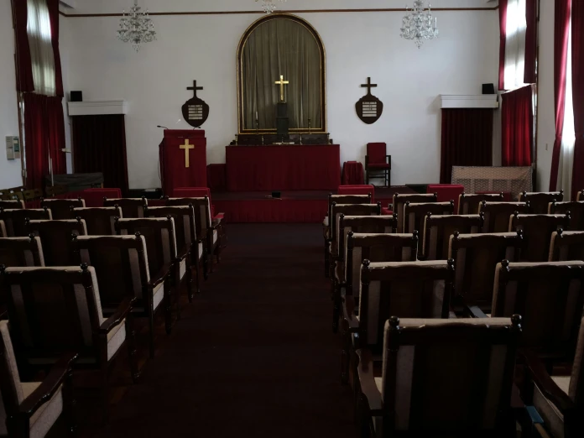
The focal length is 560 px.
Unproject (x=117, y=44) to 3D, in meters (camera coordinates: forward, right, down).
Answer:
(13.08, -4.06, -4.05)

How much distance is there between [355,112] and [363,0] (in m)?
2.53

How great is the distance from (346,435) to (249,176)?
945 cm

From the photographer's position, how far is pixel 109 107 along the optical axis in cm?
1302

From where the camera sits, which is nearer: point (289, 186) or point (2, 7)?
point (2, 7)

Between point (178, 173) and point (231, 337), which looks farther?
point (178, 173)

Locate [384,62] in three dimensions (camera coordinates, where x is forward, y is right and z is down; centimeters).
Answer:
(1288, 215, -362)

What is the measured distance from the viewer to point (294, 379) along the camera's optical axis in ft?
11.4

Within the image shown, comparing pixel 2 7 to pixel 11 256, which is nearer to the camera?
pixel 11 256

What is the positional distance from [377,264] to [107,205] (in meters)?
4.17

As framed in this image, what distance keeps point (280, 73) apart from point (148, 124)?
11.0 ft

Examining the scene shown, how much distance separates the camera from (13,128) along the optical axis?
1055 centimetres

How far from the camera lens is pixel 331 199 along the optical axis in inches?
245

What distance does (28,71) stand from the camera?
10.8 m

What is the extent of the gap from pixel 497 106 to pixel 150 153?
8.17 metres

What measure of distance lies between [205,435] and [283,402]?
0.52 m

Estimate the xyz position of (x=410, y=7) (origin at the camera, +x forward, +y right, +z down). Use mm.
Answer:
(12566, 2683, -4768)

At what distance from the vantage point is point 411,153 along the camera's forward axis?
13187 millimetres

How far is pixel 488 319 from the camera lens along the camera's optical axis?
1.89m

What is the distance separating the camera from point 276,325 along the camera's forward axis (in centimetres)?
447

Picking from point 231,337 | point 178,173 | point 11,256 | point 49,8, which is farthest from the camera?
point 49,8

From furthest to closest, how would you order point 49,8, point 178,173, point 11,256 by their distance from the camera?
point 49,8 → point 178,173 → point 11,256

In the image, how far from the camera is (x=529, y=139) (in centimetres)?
1113
